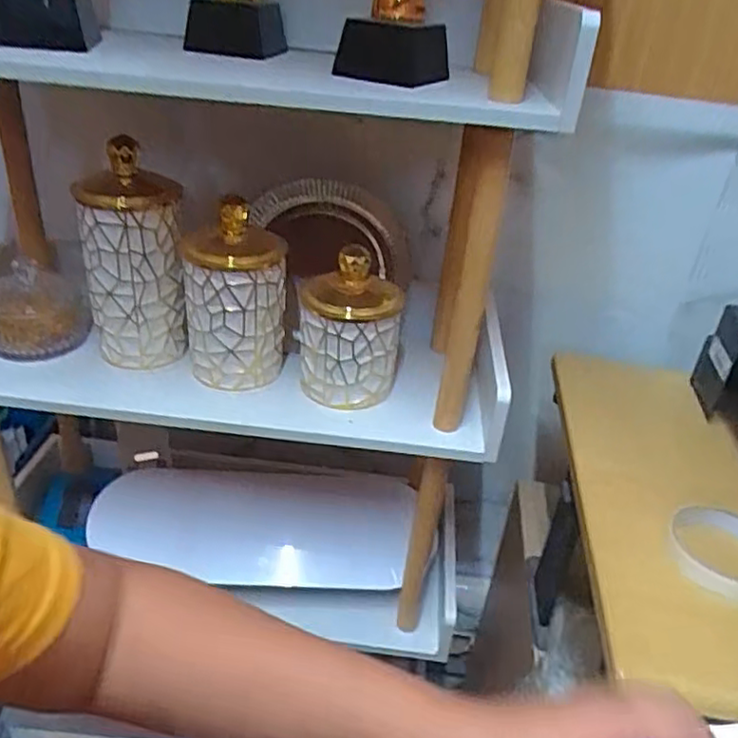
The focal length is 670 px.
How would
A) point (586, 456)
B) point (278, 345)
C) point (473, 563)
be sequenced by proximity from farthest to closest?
point (473, 563), point (278, 345), point (586, 456)

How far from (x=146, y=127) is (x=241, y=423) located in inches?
20.72

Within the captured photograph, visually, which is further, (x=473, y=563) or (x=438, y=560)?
(x=473, y=563)

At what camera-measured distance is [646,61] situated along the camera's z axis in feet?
2.79

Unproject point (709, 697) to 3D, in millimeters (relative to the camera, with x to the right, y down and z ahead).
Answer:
(232, 224, 456)

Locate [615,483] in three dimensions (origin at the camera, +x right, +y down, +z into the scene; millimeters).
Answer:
(228, 107, 621)

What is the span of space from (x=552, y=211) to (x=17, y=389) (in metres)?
0.68

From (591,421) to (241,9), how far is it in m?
0.56

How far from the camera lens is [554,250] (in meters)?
0.94

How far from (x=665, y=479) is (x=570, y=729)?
1.117 feet

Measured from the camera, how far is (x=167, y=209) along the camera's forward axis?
0.68 meters

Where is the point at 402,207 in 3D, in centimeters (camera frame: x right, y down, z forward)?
(4.7, -22.9, 94.8)

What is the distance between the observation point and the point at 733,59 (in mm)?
870

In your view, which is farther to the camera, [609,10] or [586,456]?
[609,10]

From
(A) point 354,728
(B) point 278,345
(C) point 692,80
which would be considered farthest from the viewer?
(C) point 692,80

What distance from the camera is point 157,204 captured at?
0.68 metres

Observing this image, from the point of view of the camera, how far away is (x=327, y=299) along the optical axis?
2.175 feet

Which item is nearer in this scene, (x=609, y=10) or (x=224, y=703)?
(x=224, y=703)

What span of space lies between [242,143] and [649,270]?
581 millimetres

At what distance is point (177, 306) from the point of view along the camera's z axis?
0.73m

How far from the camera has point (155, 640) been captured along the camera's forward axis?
0.36 metres

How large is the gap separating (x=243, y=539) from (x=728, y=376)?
69.3cm

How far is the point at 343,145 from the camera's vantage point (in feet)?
2.63
